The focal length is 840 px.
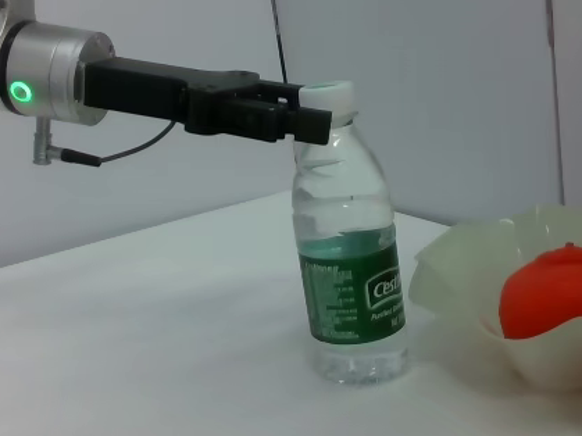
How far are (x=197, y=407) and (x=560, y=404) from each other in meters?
0.209

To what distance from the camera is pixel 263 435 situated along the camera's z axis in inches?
18.51

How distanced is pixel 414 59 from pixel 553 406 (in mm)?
401

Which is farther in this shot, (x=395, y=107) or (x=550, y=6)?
(x=395, y=107)

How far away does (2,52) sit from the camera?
0.497 m

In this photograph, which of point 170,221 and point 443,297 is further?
point 170,221

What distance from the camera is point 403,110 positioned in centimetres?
80.6

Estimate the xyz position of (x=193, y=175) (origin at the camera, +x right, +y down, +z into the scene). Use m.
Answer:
(-0.111, -0.048, 0.958)

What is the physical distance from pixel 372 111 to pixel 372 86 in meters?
0.026

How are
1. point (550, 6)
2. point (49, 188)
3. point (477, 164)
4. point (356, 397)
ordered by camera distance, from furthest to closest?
point (49, 188), point (477, 164), point (550, 6), point (356, 397)

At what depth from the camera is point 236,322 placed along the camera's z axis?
635mm

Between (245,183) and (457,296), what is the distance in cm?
48.8

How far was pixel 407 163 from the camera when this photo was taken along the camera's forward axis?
82.6 centimetres

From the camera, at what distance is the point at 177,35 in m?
0.914

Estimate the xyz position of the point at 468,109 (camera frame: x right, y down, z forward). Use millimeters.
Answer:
(155, -95, 726)

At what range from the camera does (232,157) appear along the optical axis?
3.198 ft

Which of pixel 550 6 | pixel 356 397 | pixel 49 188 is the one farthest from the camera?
pixel 49 188

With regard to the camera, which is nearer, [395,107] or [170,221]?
[395,107]

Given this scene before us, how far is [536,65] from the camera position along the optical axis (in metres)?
0.643

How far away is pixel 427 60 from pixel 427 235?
16.0cm

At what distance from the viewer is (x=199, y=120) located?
1.554ft

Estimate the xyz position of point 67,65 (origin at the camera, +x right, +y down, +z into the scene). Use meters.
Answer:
(-0.130, -0.088, 0.491)

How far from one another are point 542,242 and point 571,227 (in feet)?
0.077
